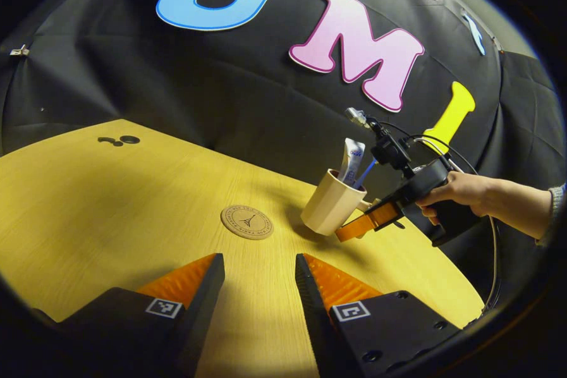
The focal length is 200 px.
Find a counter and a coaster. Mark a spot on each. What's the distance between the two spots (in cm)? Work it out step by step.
Counter: pixel (113, 200), depth ≈ 22.7 cm
Coaster: pixel (248, 223), depth ≈ 31.5 cm
Gap across the image ≈ 19.5 cm
Depth gap = 31.5 - 22.7 = 8.8 cm
Total distance = sqrt(gap across the image^2 + depth gap^2) = sqrt(19.5^2 + 8.8^2) = 21.4 cm
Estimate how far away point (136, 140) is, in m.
0.421
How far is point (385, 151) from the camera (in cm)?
26.1
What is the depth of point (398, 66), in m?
0.396
